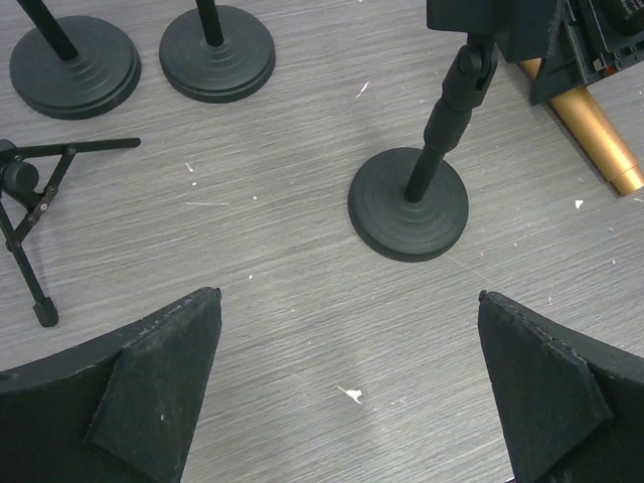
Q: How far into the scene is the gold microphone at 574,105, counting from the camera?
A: 16.8 inches
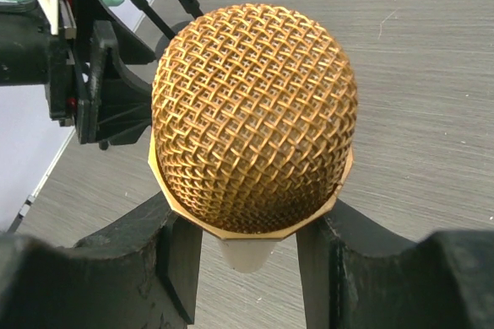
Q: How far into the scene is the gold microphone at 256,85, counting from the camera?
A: 3.0 inches
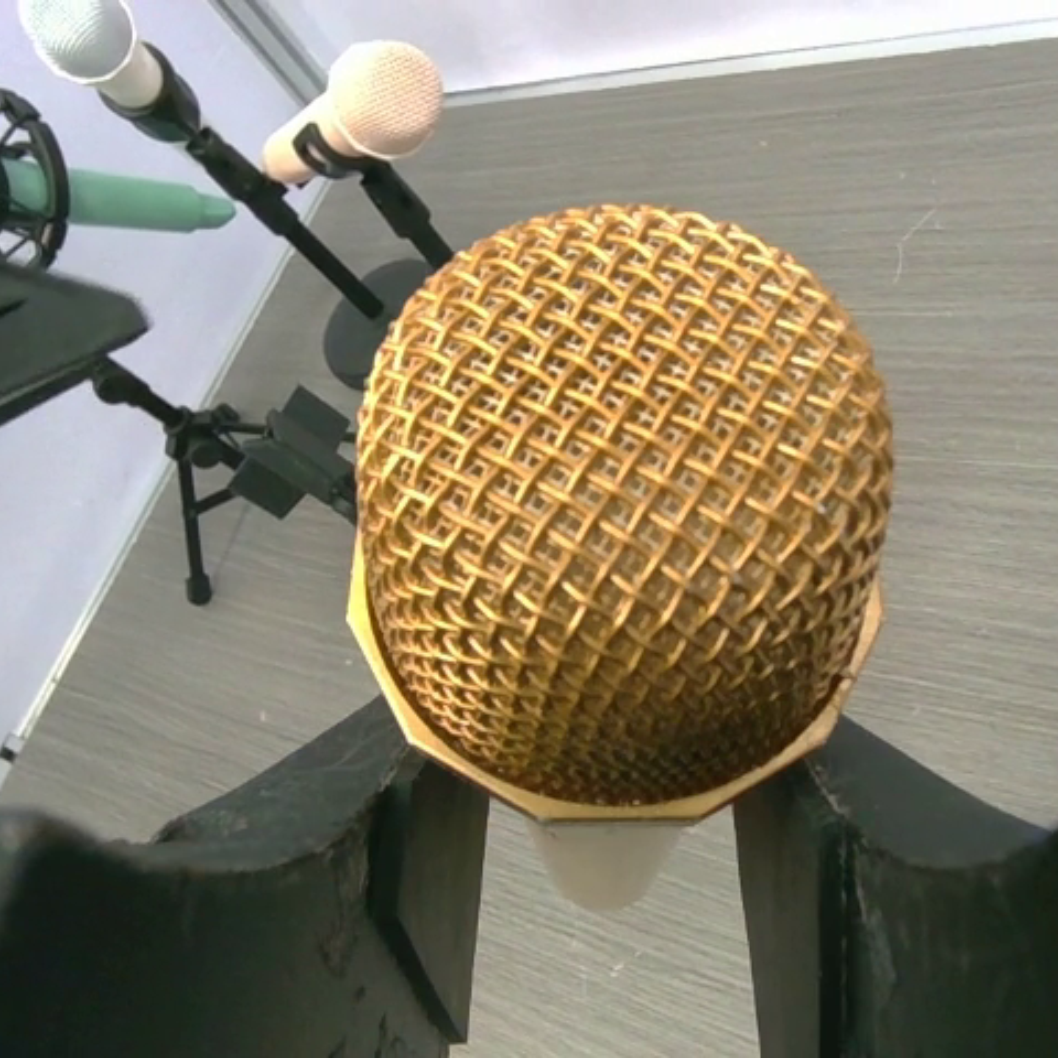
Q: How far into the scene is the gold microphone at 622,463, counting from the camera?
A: 3.0 inches
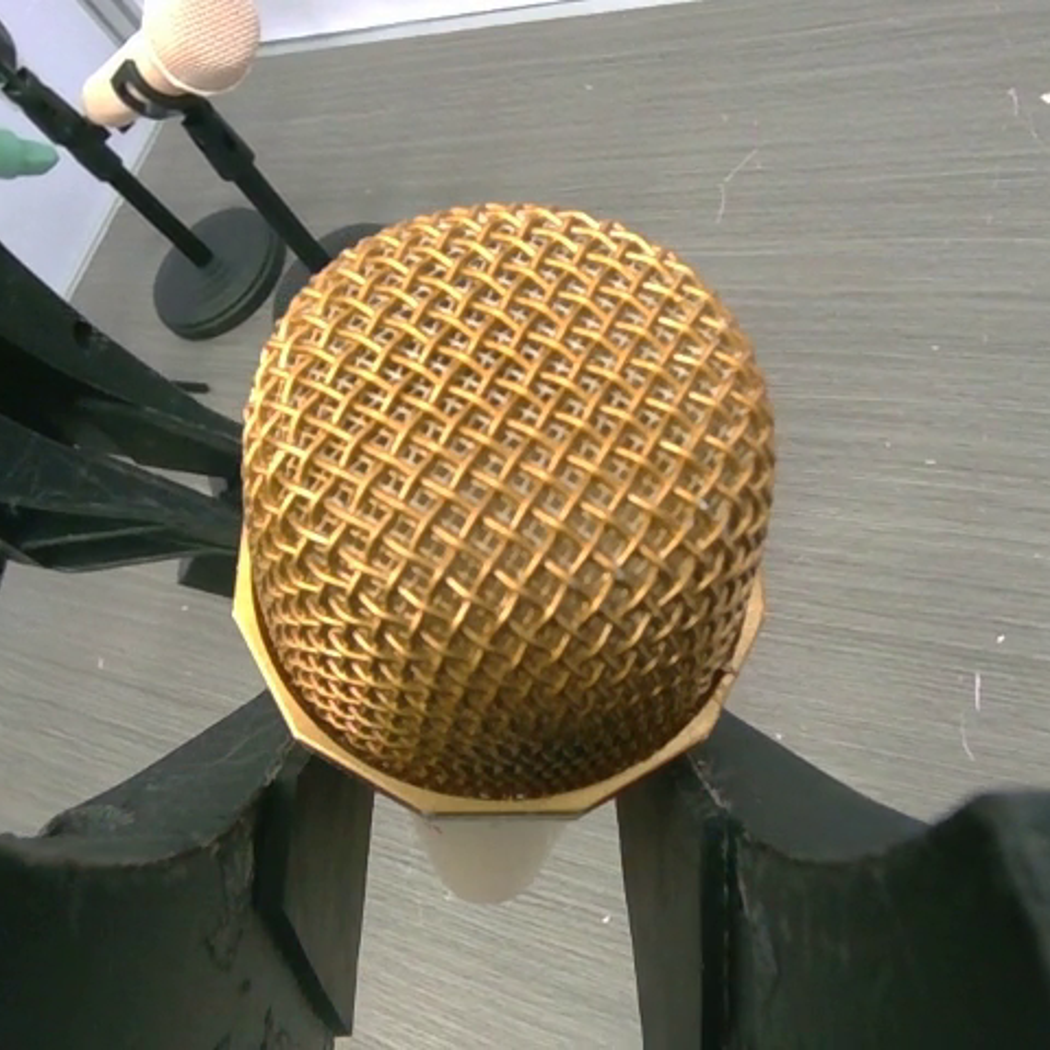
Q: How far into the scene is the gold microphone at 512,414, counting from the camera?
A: 3.0 inches
